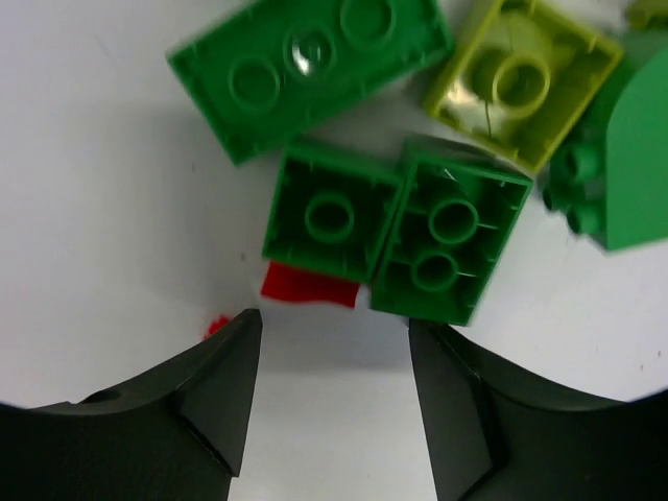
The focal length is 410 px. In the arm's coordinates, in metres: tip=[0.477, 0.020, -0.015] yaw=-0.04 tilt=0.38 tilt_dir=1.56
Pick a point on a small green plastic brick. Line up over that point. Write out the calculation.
Small green plastic brick: pixel (288, 63)
Spot straight below the gripper: (333, 315)
Offset right in the image ≈ -0.009 m
Offset up in the image ≈ 0.084 m
Image right, in the arm's axes = (cos(yaw), sin(yaw)) = (cos(-0.04), sin(-0.04)) = (0.999, -0.040)
Image up, in the arm's axes = (-sin(yaw), cos(yaw)) = (0.040, 0.999)
Move = offset right × image right + offset up × image up = -0.009 × (0.999, -0.040) + 0.084 × (0.040, 0.999) = (-0.006, 0.084) m
New position = tip + move = (0.477, 0.020) + (-0.006, 0.084) = (0.471, 0.104) m
Length of the move = √((-0.006)² + 0.084²) = 0.084 m
Lined up to begin with (within 0.02 m)? 0.084 ≥ 0.02, so no
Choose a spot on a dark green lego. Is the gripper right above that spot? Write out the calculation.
Dark green lego: pixel (337, 195)
Spot straight below the gripper: (333, 315)
Offset right in the image ≈ 0.002 m
Offset up in the image ≈ 0.052 m
Image right, in the arm's axes = (cos(yaw), sin(yaw)) = (cos(-0.04), sin(-0.04)) = (0.999, -0.040)
Image up, in the arm's axes = (-sin(yaw), cos(yaw)) = (0.040, 0.999)
Move = offset right × image right + offset up × image up = 0.002 × (0.999, -0.040) + 0.052 × (0.040, 0.999) = (0.004, 0.052) m
New position = tip + move = (0.477, 0.020) + (0.004, 0.052) = (0.481, 0.072) m
Length of the move = √(0.004² + 0.052²) = 0.052 m
Lined up (within 0.02 m)? 0.052 ≥ 0.02, so no
